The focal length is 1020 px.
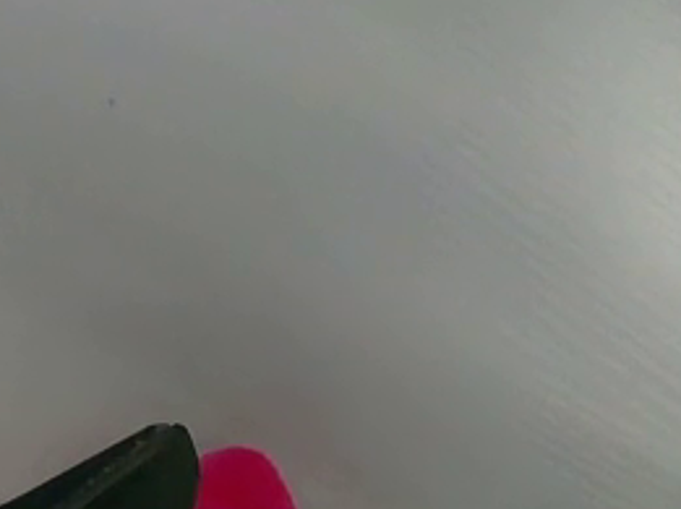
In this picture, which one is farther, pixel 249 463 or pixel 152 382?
pixel 152 382

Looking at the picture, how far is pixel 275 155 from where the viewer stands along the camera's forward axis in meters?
0.346

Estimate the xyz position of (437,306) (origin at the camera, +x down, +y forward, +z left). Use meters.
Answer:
(0.018, 0.347, -0.033)

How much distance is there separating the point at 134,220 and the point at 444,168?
0.107 meters

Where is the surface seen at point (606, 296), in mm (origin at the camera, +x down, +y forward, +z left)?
(14, 337, -90)

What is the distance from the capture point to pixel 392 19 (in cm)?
33.2

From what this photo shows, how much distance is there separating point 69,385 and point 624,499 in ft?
0.661

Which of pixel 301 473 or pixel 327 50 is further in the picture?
pixel 301 473

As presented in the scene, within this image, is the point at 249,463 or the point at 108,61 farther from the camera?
the point at 108,61

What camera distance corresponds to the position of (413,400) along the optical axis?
35.4cm

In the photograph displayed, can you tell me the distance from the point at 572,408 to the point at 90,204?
0.179 m

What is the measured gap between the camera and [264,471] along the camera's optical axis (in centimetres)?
32.4

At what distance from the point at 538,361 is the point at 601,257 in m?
0.042

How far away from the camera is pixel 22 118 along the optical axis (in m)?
0.358

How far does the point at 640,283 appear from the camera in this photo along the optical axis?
0.334 m

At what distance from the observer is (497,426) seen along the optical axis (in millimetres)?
351

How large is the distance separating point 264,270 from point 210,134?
4.8 cm

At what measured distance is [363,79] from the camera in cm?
33.7

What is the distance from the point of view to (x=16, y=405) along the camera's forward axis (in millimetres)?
378

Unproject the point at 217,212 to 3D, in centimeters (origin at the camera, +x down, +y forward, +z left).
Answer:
(-1.4, 35.3, 4.0)

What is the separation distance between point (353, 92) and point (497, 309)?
0.086 metres
